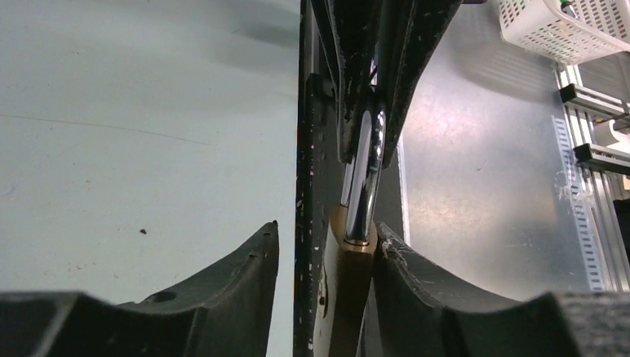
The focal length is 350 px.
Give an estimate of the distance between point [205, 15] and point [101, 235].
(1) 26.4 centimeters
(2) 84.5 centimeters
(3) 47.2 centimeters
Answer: (1)
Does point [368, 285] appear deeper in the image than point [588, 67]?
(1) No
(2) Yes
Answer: (1)
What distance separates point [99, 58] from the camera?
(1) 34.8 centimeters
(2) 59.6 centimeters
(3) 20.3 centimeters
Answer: (1)
